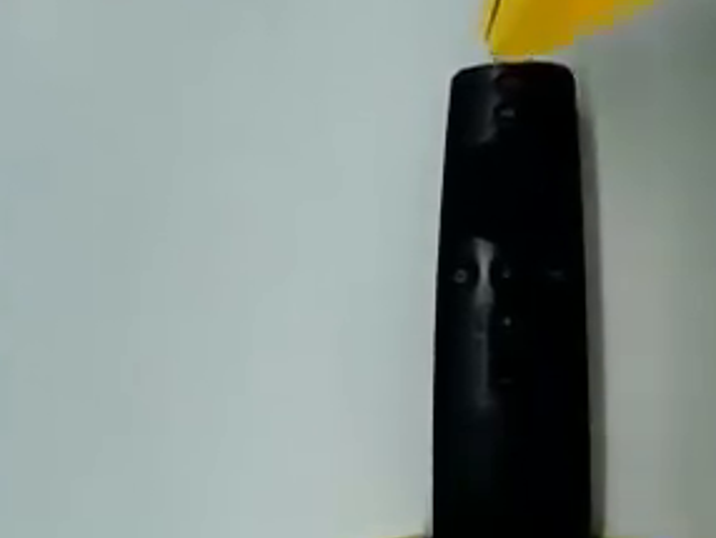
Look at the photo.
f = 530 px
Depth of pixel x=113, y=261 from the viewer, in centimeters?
18.6 centimeters
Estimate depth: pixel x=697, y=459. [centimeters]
10.7 centimeters
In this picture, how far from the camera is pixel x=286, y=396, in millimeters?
148 millimeters
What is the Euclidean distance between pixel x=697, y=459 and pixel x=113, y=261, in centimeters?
20.0 centimeters
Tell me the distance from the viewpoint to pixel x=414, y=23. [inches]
7.0 inches
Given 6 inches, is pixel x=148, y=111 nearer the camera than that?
No
